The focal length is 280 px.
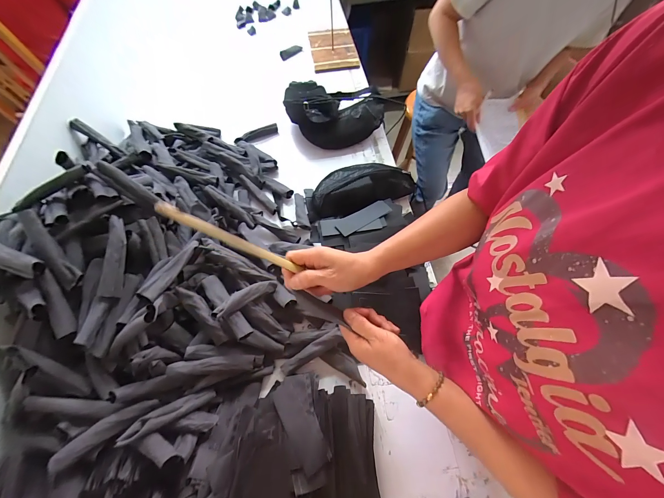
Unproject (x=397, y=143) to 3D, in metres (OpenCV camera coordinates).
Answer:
(0.323, -0.518, 1.375)

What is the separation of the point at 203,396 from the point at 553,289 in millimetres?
567

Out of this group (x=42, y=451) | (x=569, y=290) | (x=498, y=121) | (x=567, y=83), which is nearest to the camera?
(x=569, y=290)

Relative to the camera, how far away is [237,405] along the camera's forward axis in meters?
0.542

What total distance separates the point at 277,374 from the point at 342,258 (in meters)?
0.367

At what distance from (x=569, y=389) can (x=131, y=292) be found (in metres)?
0.659

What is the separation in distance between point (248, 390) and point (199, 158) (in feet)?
2.091

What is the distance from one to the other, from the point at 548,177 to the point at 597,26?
0.988 m

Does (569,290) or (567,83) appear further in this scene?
(567,83)

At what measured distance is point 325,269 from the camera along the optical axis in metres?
0.377

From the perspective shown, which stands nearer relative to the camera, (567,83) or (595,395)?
(595,395)

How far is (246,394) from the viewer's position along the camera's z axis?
1.847ft

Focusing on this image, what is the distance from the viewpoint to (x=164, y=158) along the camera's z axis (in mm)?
756

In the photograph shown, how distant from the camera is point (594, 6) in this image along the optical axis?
2.471 ft

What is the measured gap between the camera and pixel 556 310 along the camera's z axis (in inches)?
8.89

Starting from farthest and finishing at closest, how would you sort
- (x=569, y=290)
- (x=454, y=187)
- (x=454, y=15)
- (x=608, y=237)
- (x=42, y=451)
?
(x=454, y=187) > (x=454, y=15) > (x=42, y=451) > (x=569, y=290) > (x=608, y=237)

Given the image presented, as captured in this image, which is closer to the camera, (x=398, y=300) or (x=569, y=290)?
(x=569, y=290)

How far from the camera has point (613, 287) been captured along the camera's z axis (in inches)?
7.44

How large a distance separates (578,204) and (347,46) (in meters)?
1.251

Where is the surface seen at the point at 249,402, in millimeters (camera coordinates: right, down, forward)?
(-164, 304, 553)

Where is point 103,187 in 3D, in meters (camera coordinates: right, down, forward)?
(-0.447, -0.119, 0.544)

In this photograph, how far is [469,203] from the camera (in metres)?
0.424

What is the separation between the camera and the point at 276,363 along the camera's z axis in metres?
0.611
